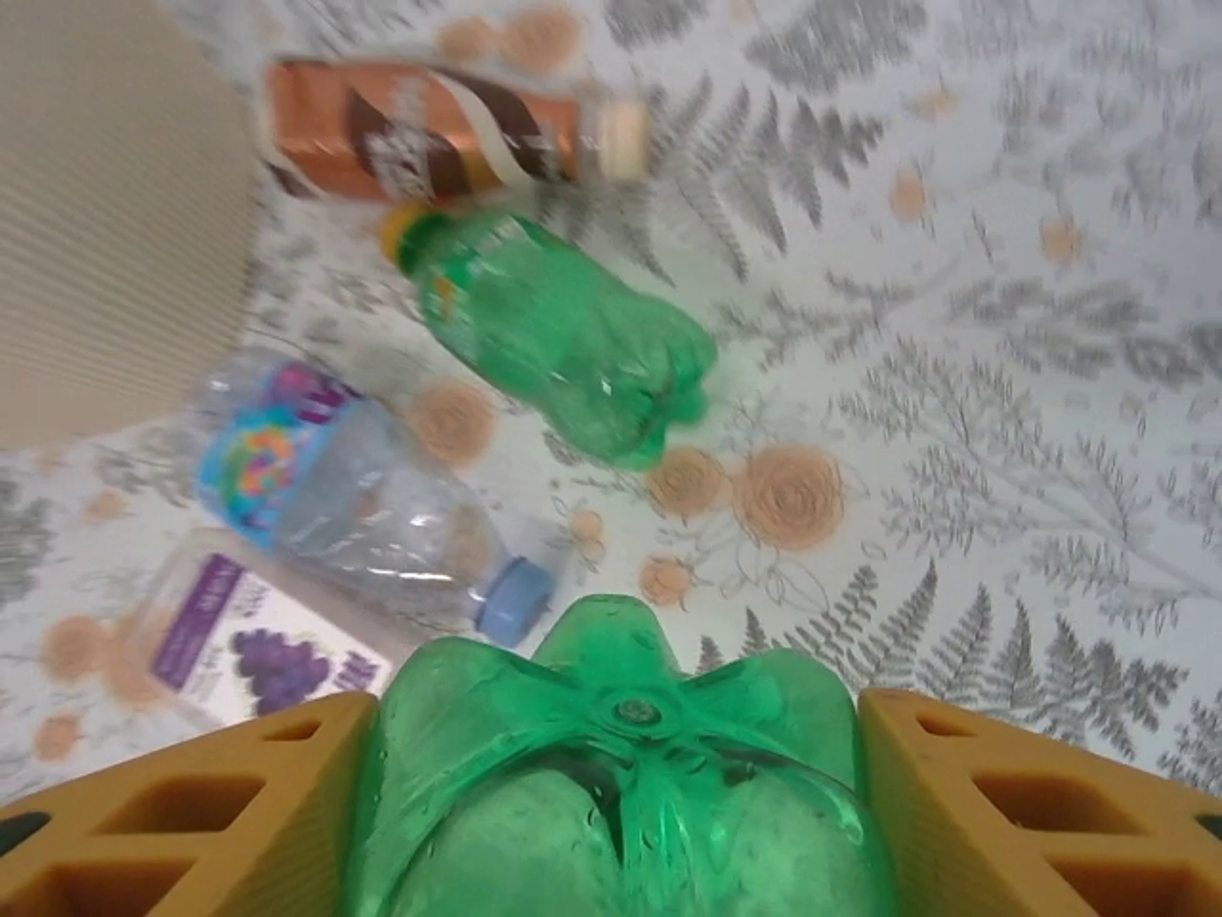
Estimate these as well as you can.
Operator: Name the smaller of the two real objects: the white cap at (621, 142) or the brown-labelled bottle at (358, 128).
Robot: the white cap
Operator: For a robot that picked up the brown-labelled bottle at (358, 128), which way would it carry it to reach the green soda bottle at (579, 782), left or right in the frame?
Robot: right
Operator: Is the white cap at (621, 142) on the right-hand or left-hand side of the brown-labelled bottle at (358, 128) in this picture?
Robot: right
Operator: If someone slid the white cap at (621, 142) over to the green soda bottle at (579, 782), would it travel up or down in the frame?
Robot: down
